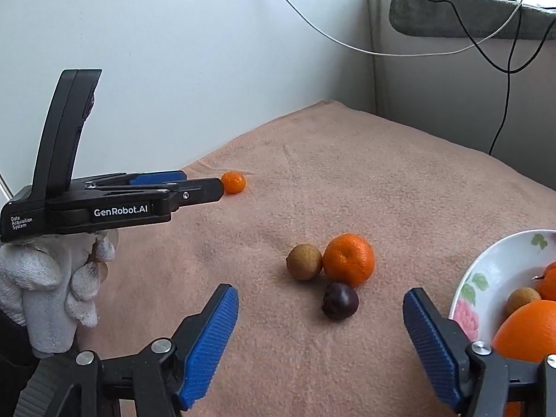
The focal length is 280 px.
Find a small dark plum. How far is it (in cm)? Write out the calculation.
Location: (340, 303)
Edges: (336, 320), (345, 284)
Apparent size = √((345 − 336)² + (320 − 284)²) = 37 px
Actual size ≈ 2.4 cm
Distance = focal length × actual size ÷ apparent size = 280 × 2.4 ÷ 37 = 18.2 cm
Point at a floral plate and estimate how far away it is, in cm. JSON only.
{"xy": [508, 266], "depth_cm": 16.0}
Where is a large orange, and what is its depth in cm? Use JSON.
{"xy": [541, 328], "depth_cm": 9.1}
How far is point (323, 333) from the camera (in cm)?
17.2
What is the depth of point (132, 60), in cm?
22.9
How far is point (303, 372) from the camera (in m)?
0.15
